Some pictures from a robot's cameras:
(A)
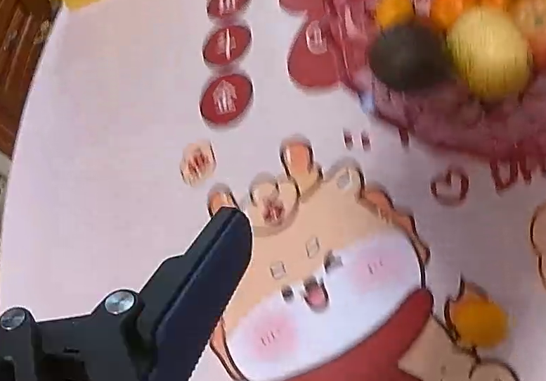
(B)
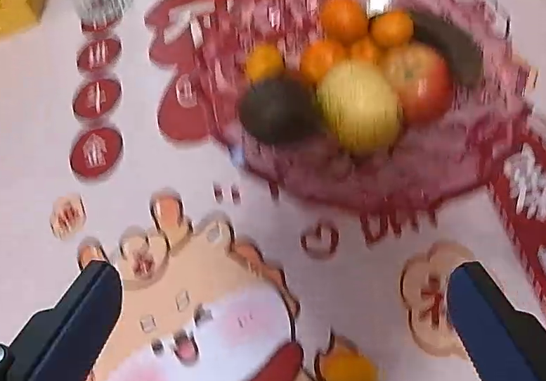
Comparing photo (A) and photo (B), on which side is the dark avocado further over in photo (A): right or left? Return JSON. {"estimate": "right"}
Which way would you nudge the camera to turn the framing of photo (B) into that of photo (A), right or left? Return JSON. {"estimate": "left"}
